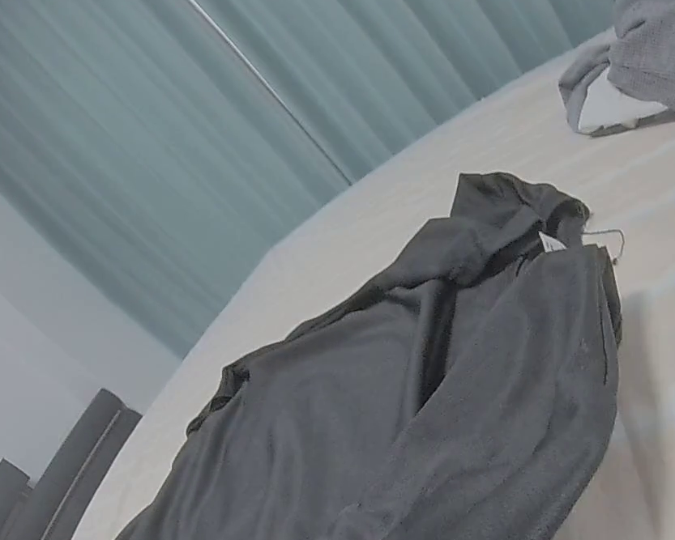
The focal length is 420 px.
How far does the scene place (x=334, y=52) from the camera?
156.8 cm

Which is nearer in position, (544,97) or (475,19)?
(544,97)

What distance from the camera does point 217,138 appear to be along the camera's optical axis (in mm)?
1866

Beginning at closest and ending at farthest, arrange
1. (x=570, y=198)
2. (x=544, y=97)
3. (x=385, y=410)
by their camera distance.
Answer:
(x=385, y=410)
(x=570, y=198)
(x=544, y=97)

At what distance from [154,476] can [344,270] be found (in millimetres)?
398

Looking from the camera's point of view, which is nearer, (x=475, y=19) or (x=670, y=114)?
(x=670, y=114)

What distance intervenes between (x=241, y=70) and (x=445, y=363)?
1.74 m

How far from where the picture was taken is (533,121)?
1.886 feet

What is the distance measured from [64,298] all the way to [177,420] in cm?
214.3

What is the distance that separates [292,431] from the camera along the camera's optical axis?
1.004ft

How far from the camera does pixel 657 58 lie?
28.6 cm

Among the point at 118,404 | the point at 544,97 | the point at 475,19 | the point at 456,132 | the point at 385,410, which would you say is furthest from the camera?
the point at 118,404

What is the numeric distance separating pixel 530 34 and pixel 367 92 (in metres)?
0.61

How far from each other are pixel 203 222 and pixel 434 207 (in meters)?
1.76

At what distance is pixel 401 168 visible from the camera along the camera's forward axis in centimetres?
99.1

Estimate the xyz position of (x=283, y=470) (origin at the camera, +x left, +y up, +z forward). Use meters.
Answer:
(0.043, -0.135, 0.273)

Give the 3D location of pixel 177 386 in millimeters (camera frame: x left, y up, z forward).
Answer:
(363, -239, 917)

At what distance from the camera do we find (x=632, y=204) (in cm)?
24.1

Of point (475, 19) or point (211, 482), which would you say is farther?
point (475, 19)

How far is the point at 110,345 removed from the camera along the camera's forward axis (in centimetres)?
243.3

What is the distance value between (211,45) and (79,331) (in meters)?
1.66

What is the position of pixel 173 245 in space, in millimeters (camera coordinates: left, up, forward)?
(841, 149, 2234)

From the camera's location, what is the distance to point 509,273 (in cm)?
25.8
